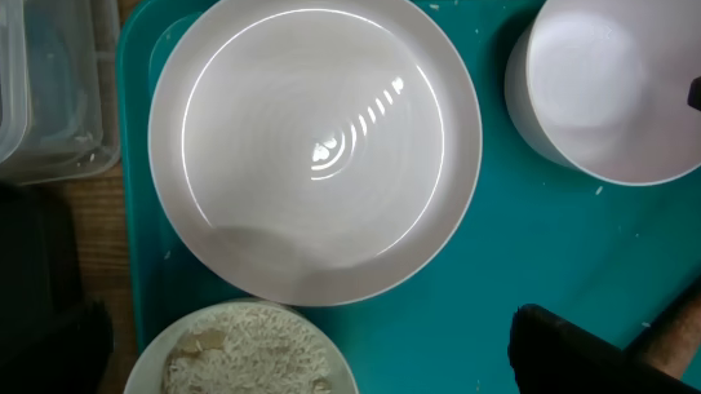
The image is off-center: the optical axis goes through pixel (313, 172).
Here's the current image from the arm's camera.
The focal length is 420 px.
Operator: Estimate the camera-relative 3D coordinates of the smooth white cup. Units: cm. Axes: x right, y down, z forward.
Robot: (19.0, -8.1, 25.4)
